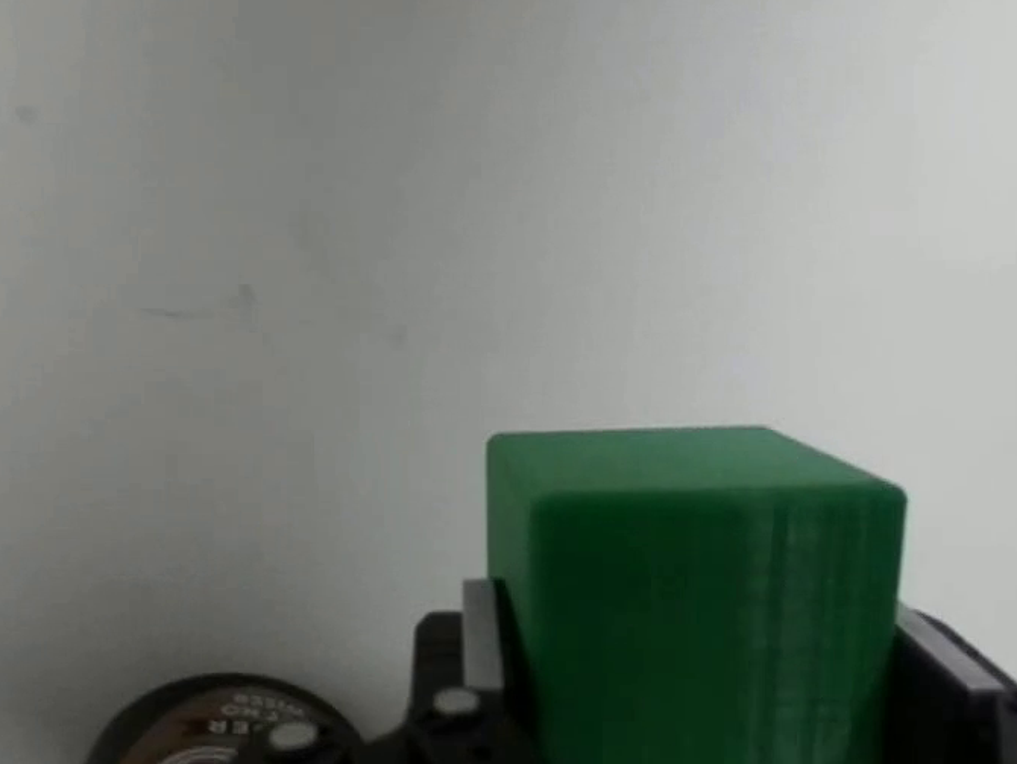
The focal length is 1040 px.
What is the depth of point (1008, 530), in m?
0.303
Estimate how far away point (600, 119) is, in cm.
24.8
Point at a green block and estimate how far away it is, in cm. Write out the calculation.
Location: (694, 547)
Edges: (519, 633), (893, 633)
Apparent size = 893 - 519 = 374 px
Real size ≈ 5.2 cm
Depth = focal length · real size / apparent size = 1040 · 5.2 / 374 = 14.5 cm
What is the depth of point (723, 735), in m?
0.145
